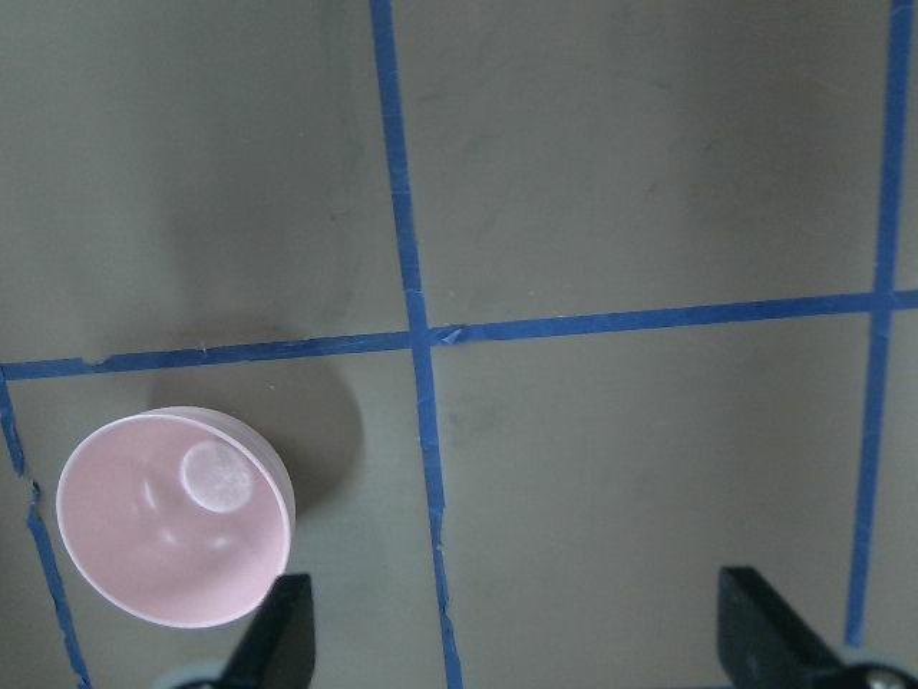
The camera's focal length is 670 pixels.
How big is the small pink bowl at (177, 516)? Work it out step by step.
True span ≈ 12.2 cm
Opposite edges: (61, 528), (294, 508)
Span in pixels = √((294 − 61)² + (528 − 508)²) = 234 px
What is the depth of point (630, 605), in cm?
38.8
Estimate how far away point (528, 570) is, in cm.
38.7
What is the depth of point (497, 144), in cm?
32.5
